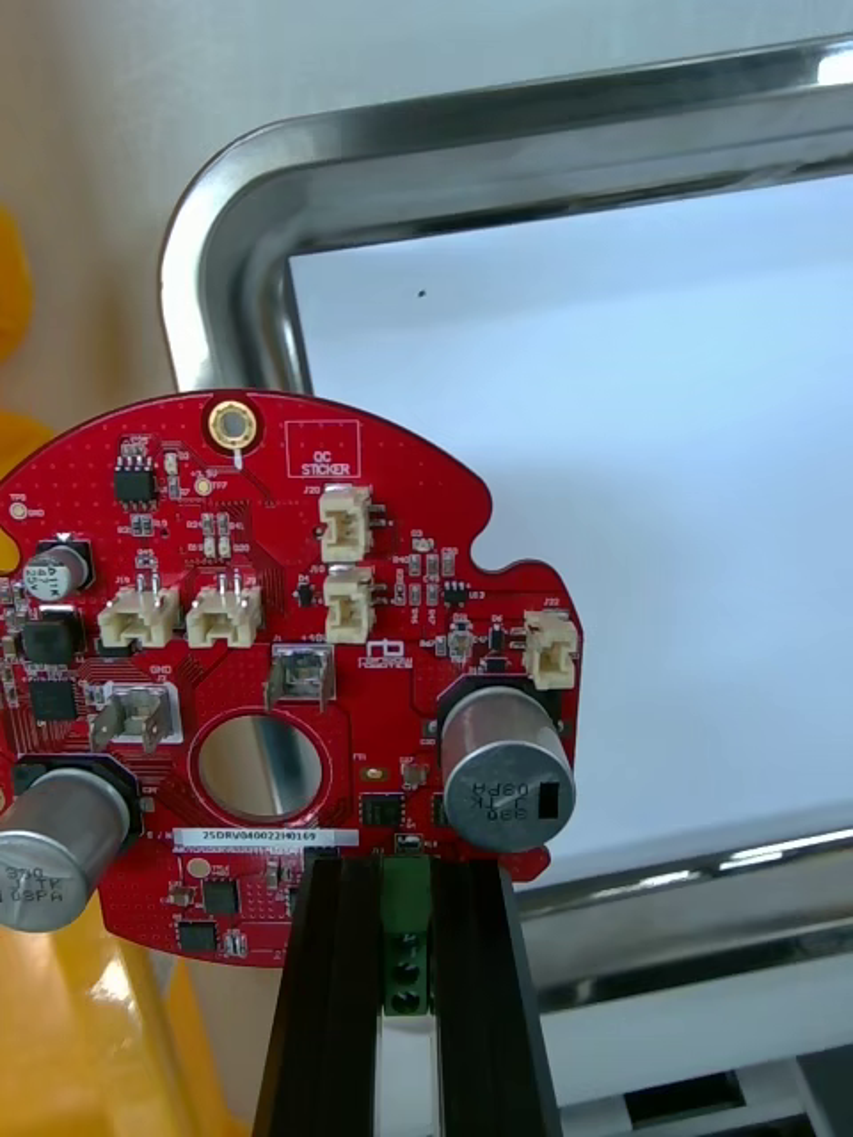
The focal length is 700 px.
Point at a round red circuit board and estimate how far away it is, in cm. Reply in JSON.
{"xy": [286, 604], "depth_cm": 10.0}
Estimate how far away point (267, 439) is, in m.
0.09
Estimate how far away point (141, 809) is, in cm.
10.7
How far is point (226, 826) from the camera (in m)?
0.11
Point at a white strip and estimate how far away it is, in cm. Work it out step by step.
Location: (267, 835)
Edges: (173, 839), (358, 839)
Size in the image = 358 - 173 = 185 px
Actual size ≈ 2.9 cm
Depth = focal length · actual size / size in the image = 700 · 2.9 / 185 = 11.0 cm
